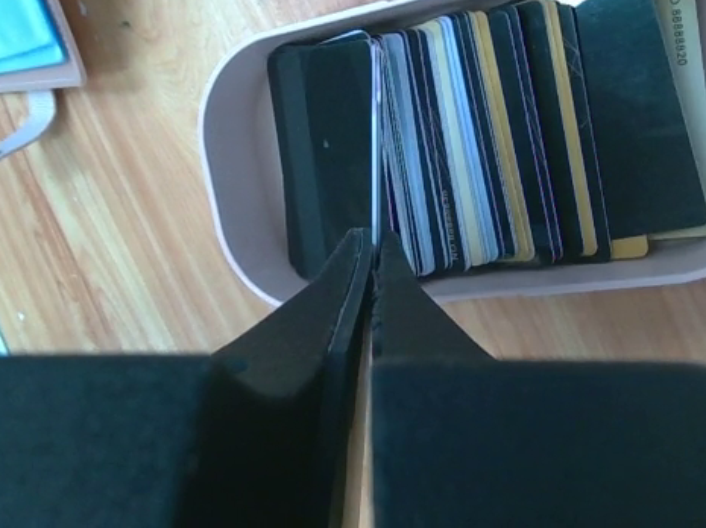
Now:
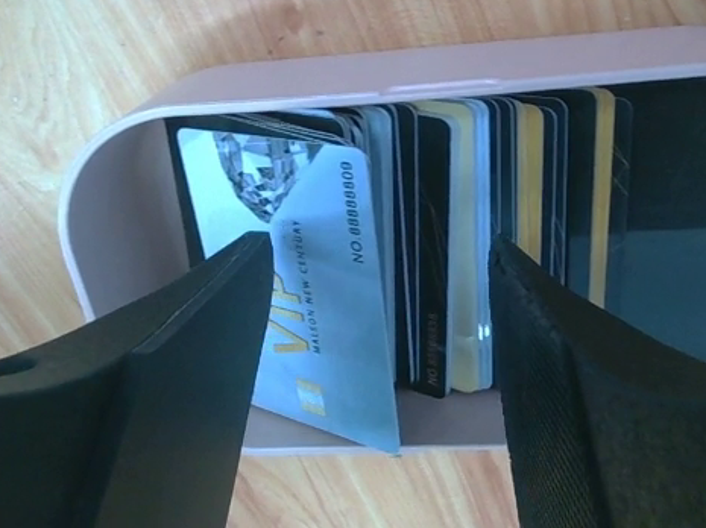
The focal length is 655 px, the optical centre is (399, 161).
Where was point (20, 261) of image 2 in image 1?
[184, 216]
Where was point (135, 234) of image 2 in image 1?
[256, 160]
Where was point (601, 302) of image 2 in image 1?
[582, 171]
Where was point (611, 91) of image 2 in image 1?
out of view
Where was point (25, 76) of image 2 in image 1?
[199, 72]
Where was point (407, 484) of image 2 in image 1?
hidden
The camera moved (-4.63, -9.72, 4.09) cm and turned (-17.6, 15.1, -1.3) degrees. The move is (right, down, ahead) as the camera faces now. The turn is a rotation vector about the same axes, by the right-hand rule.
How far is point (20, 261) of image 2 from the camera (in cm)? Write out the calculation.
Match in image 1: (184, 216)
Lens distortion: small
Corrected for the turn = (184, 216) rotated by (17.6, -15.1, 1.3) degrees = (-40, -4)
Disparity in y = -4 − 261 = -265 px
Pixels from centre = -4 − 161 = -165 px
Depth = (focal length × move down − pixels from centre × move ahead) / disparity = (655 × (-9.72) − (-165) × 4.09) / (-265) = (-6366.6 − (-674.85)) / (-265) = -5691.75 / (-265) = 21.5 cm
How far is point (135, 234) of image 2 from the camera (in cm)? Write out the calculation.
Match in image 1: (256, 160)
Lens distortion: small
Corrected for the turn = (256, 160) rotated by (17.6, -15.1, 1.3) degrees = (47, -66)
Disparity in y = -66 − 234 = -300 px
Pixels from centre = -66 − 161 = -227 px
Depth = (focal length × move down − pixels from centre × move ahead) / disparity = (655 × (-9.72) − (-227) × 4.09) / (-300) = (-6366.6 − (-928.43)) / (-300) = -5438.17 / (-300) = 18.1 cm
